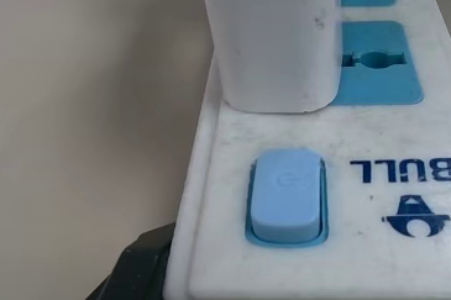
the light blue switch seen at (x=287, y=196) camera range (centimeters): 8
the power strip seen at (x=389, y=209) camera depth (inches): 3
